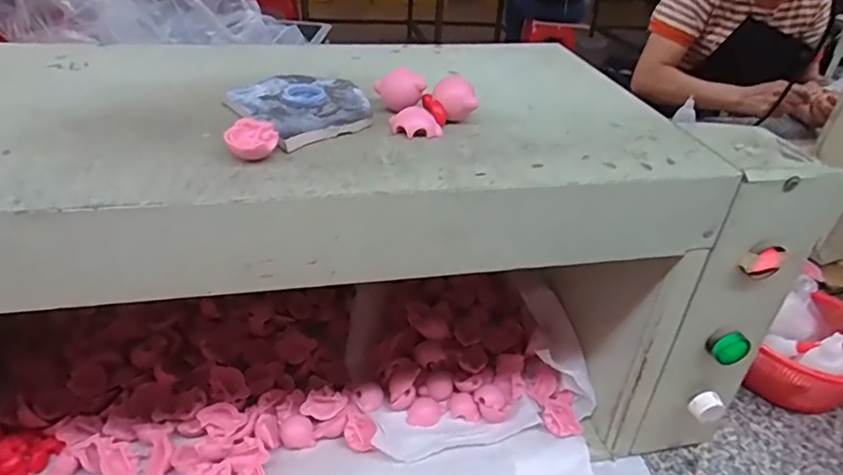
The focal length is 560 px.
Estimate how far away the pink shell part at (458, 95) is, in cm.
37.6
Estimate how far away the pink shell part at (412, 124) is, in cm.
36.2
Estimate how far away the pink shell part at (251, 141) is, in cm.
31.8
